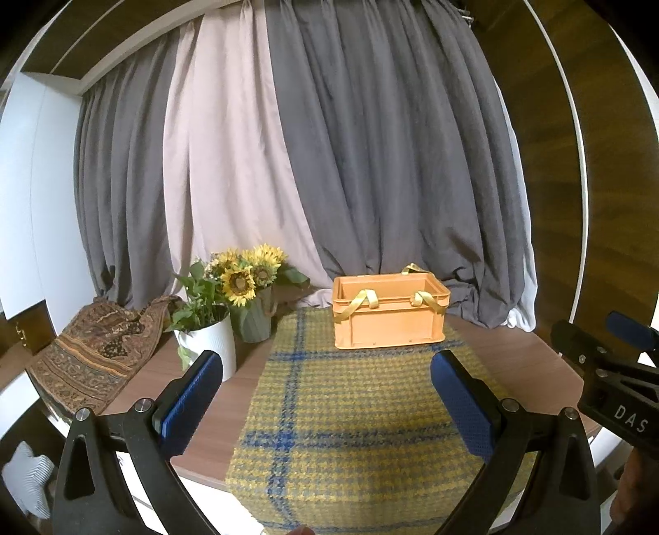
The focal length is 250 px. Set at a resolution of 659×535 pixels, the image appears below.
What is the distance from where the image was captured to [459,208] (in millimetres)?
618

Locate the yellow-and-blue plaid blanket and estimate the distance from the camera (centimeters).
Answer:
[350,432], 36.9 centimeters

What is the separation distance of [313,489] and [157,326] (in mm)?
692

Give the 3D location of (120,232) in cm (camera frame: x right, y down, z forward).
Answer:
(-80.9, -18.5, 73.6)

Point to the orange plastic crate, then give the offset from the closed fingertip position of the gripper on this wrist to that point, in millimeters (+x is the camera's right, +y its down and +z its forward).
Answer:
(389, 313), offset (150, 45, 457)

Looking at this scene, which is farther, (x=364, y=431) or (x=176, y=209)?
(x=176, y=209)

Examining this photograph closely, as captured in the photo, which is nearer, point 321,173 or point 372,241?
point 321,173

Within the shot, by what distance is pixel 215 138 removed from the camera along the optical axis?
0.65 meters

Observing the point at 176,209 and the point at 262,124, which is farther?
the point at 176,209

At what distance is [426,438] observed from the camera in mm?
331

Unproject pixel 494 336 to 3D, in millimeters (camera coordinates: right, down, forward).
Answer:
(474, 161, 593)

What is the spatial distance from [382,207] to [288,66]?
1.805 ft

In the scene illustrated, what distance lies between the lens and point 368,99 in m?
0.61

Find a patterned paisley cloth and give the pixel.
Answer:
(99, 354)

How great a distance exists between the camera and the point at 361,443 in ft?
1.13

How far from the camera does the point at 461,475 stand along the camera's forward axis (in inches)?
9.56

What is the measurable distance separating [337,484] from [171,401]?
1.081 ft

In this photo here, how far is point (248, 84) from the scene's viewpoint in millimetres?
590

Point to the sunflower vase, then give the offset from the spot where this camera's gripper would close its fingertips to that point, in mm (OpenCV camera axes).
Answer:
[253,319], offset (-200, 74, 539)

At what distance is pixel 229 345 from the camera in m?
0.53

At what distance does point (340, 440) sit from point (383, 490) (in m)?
0.12

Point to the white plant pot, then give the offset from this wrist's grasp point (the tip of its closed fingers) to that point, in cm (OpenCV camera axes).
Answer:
(214, 344), offset (-23.5, 10.1, 35.4)
